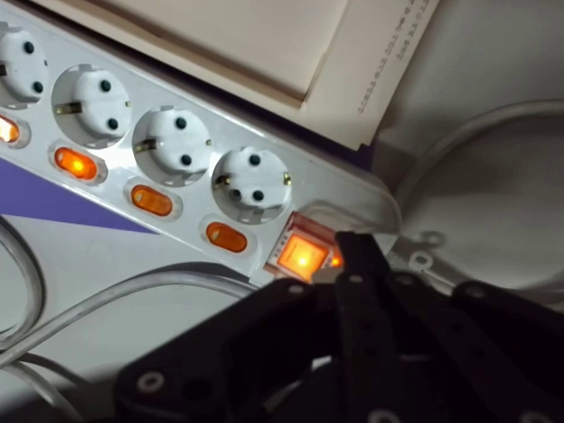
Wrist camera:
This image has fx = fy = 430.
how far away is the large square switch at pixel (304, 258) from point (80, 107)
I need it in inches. 5.4 inches
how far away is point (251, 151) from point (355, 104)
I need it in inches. 2.2 inches
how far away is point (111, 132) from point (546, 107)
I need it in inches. 8.9 inches
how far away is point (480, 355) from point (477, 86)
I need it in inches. 7.0 inches
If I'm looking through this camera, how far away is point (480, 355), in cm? 8.9 centimeters
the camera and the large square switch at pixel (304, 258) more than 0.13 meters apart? yes
